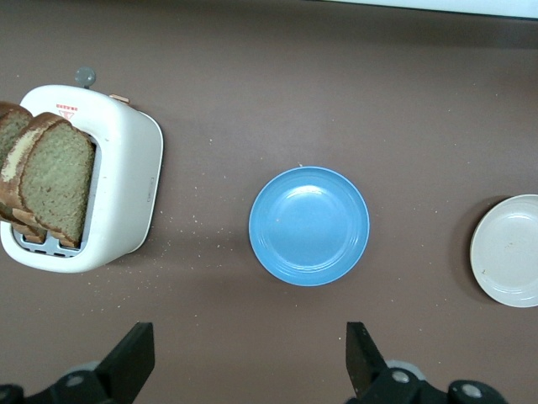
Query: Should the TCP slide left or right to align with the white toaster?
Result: Left
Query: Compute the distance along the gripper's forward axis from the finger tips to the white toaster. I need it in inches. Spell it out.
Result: Nine inches
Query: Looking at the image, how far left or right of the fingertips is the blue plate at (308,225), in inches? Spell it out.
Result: Right by three inches
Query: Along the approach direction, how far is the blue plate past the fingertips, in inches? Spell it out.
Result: Fifteen inches
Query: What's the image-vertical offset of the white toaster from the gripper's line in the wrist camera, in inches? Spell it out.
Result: Up by five inches
